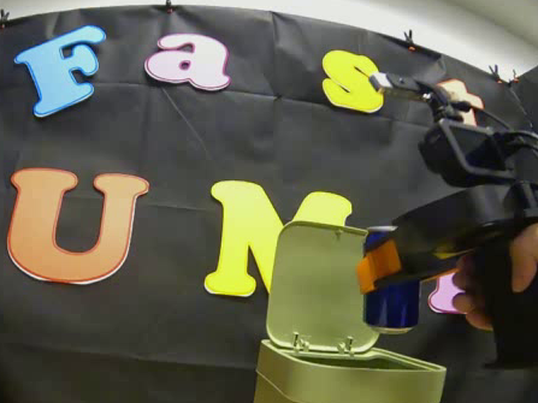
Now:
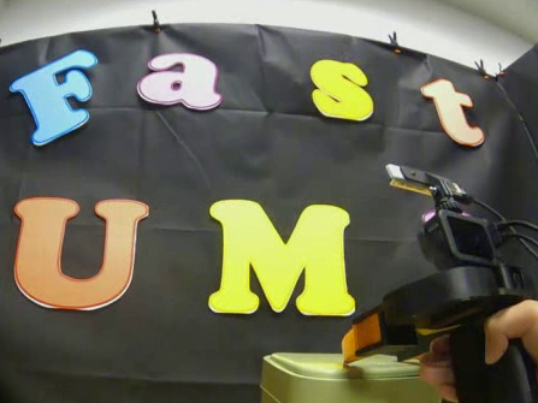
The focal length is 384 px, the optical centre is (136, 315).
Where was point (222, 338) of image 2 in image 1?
[217, 320]
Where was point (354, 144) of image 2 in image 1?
[361, 135]
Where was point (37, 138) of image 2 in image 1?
[39, 110]
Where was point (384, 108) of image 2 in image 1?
[394, 103]
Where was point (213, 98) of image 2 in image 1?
[221, 79]
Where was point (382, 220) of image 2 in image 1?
[383, 211]
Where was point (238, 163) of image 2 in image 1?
[243, 145]
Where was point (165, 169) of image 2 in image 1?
[168, 146]
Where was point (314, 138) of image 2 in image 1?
[322, 126]
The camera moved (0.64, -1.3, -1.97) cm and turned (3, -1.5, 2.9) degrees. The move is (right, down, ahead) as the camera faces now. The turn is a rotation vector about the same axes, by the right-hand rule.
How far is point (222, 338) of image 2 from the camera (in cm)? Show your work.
Match in image 1: (217, 320)
Lens distortion: small
With the camera's turn undone = (217, 320) rotated by (-3, 1.5, -2.9) degrees = (228, 336)
Shift in x = 228 - 222 = 6 px, too small to triangulate
Depth ≈ 83.8 cm
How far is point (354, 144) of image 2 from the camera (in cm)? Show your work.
Match in image 1: (361, 135)
Lens distortion: too large to triangulate
Depth ≈ 86.4 cm
